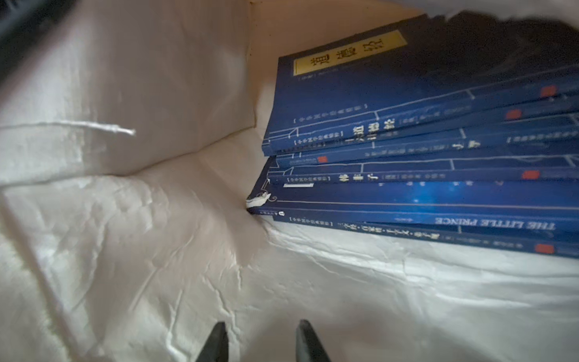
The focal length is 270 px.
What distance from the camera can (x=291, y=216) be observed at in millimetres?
173

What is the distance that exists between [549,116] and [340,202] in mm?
100

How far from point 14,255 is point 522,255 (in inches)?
7.63

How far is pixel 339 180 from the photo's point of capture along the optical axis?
175mm

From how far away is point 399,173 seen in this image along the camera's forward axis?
16.1 centimetres

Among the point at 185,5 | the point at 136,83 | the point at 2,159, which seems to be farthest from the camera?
the point at 185,5

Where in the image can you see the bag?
(89, 244)

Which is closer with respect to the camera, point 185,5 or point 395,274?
point 185,5

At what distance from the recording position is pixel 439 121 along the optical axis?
15.3 cm

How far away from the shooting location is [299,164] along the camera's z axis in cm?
18.7

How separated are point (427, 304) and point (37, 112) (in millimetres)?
171

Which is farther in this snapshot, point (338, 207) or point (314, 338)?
point (338, 207)

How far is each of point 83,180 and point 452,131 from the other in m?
0.172

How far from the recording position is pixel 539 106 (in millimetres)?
138

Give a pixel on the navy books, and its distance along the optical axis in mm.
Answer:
(461, 157), 150 mm

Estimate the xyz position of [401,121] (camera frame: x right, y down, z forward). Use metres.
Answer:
(0.061, -0.030, 0.156)

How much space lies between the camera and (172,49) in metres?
0.120

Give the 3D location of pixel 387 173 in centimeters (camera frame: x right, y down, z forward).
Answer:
(5.6, -0.4, 16.3)

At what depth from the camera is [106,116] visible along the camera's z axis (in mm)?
85
